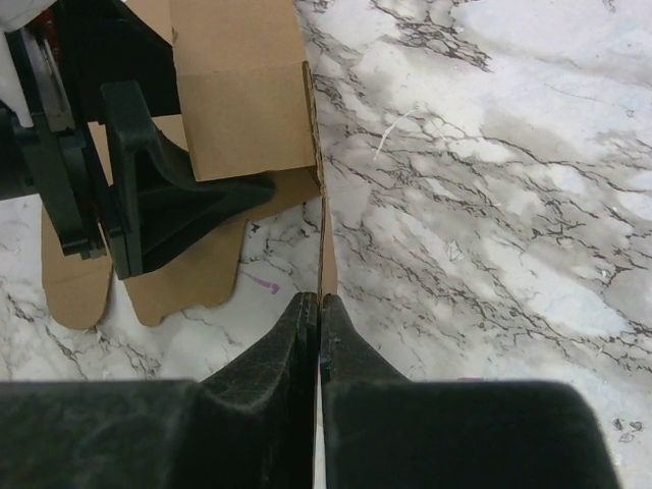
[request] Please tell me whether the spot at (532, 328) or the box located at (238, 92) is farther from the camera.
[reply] The spot at (532, 328).
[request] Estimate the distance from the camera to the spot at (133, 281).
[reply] 10.4 inches.
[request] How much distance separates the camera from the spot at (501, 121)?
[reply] 9.9 inches.
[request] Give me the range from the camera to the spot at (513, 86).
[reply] 10.1 inches.
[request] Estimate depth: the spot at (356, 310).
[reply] 9.2 inches.
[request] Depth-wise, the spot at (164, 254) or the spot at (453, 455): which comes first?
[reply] The spot at (453, 455).
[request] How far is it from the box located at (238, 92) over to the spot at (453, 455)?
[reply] 6.2 inches.
